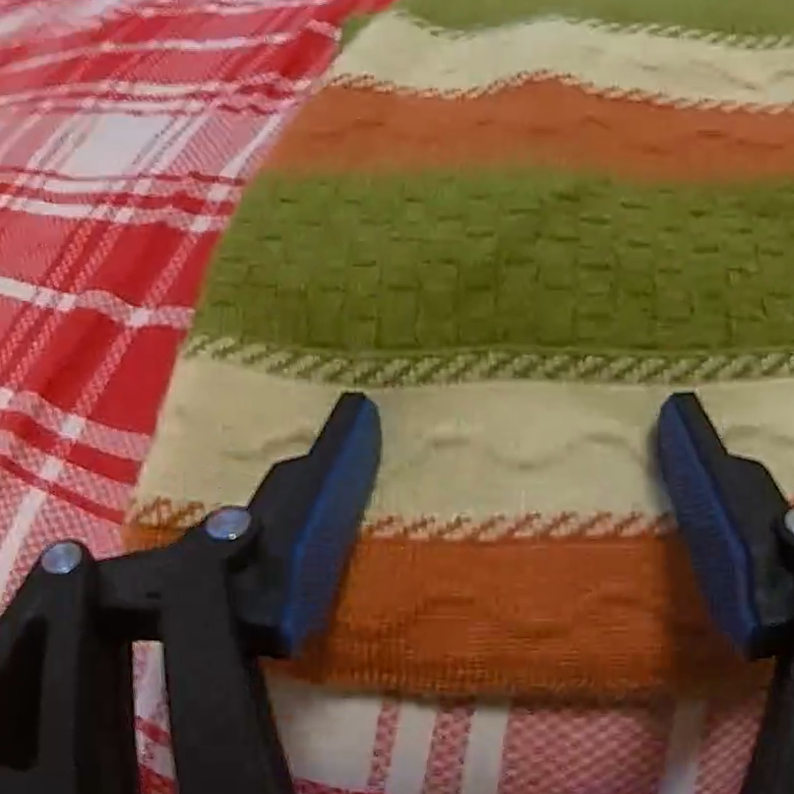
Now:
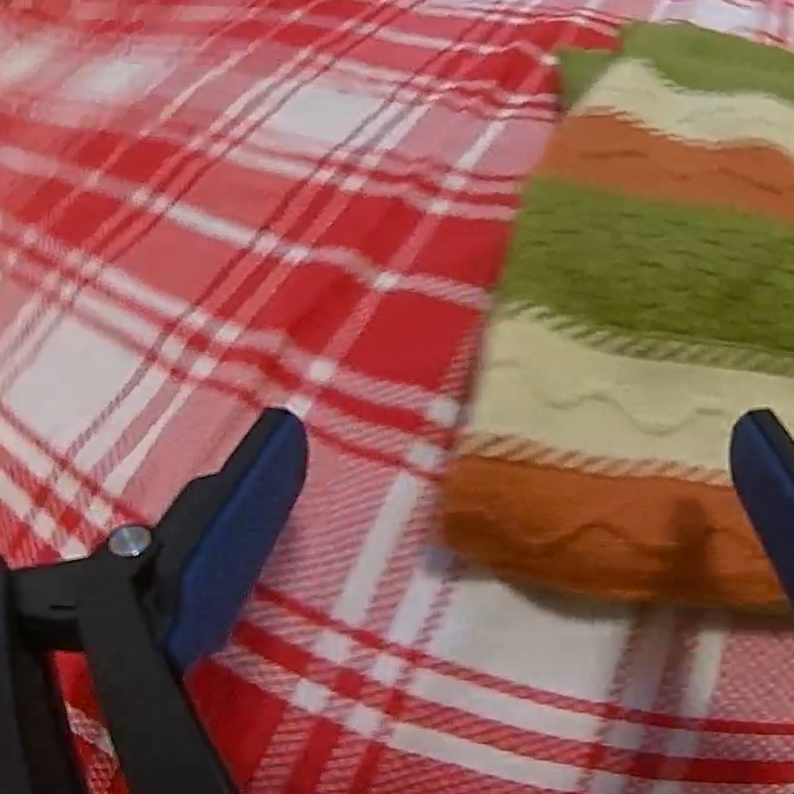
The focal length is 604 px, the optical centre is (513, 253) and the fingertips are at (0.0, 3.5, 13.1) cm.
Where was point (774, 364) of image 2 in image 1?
[543, 367]
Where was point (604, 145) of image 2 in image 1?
[334, 120]
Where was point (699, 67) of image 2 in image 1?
[476, 4]
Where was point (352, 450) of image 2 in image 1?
[92, 511]
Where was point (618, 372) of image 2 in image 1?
[323, 407]
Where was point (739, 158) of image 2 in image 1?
[508, 102]
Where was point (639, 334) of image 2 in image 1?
[352, 355]
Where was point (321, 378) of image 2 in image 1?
[72, 435]
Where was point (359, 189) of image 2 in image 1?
[129, 220]
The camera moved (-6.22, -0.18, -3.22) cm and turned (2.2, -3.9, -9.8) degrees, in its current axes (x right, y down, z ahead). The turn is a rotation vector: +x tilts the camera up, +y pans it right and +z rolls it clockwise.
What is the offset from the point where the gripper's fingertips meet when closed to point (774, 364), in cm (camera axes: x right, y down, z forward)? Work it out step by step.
Match in image 1: (543, 367)
Lens distortion: too large to triangulate
Estimated depth ≈ 15.5 cm
Right of the camera ≈ 7.3 cm
Down from the camera ≈ 3.1 cm
From the fingertips = (right, down, depth) − fingertips = (7.3, 3.1, 15.5) − (0.0, 3.5, 13.1) = (7.3, -0.4, 2.4) cm
Would closing now pinch that exact spot? no
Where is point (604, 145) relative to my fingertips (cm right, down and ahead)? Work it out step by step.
Match in image 1: (334, 120)
Lens distortion: small
Without the rotation = (334, 120) rotated by (-2.2, 3.9, 9.8) degrees = (402, 122)
Shift in x = 402 − 604 = -202 px
Pixels from centre = 402 − 513 = -111 px
Depth = (focal length × move right − pixels from centre × move ahead) ÷ shift = (604 × (-6.22) − (-111) × (-3.22)) ÷ (-202) = (-3756.88 − 357.42) ÷ (-202) = -4114.3 ÷ (-202) = 20.4 cm
Right of the camera = (x − centre x) × depth ÷ focal length = (604 − 513) × 20.4 ÷ 604 = 3.1 cm
Down from the camera = (y − centre y) × depth ÷ focal length = (145 − 253) × 20.4 ÷ 604 = -3.6 cm
From the fingertips = (right, down, depth) − fingertips = (3.1, -3.6, 20.4) − (0.0, 3.5, 13.1) = (3.1, -7.1, 7.3) cm
Would closing now pinch that exact spot? no
